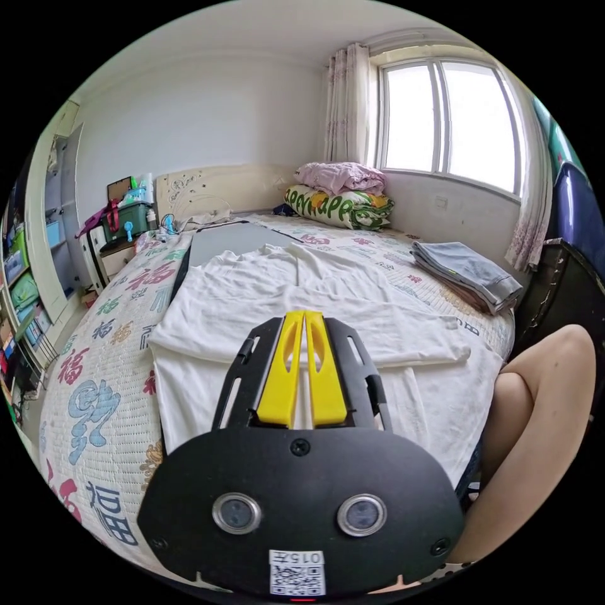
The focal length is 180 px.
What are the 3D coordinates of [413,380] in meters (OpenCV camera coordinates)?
(0.178, 0.119, 0.248)

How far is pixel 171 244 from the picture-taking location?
3.738 feet

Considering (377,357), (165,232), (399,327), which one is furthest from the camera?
(165,232)

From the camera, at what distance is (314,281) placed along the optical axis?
1.719 feet

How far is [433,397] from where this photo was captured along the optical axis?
0.221 m

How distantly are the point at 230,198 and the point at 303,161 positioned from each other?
131.5 centimetres

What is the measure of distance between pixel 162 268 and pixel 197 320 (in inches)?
24.55

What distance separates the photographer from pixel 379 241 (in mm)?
1225

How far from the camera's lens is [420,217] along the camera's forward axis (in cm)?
143.4

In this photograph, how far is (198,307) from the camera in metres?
0.404

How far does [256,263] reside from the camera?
644mm

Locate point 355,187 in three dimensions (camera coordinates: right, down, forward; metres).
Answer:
(0.473, -1.156, 1.415)

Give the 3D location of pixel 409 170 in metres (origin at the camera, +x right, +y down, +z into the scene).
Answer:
(1.140, -1.521, 1.381)

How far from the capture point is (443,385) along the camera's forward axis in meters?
0.239

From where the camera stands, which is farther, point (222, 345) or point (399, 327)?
point (399, 327)

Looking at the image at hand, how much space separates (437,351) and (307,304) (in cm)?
30.6

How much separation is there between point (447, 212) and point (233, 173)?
8.556 ft

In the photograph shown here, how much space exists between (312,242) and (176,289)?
2.400 ft

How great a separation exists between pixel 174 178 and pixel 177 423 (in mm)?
2741

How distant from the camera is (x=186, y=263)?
27.68 inches

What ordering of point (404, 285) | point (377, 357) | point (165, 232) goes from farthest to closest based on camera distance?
point (165, 232)
point (404, 285)
point (377, 357)

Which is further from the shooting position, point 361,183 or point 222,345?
point 361,183

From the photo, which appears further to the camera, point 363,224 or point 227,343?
point 363,224
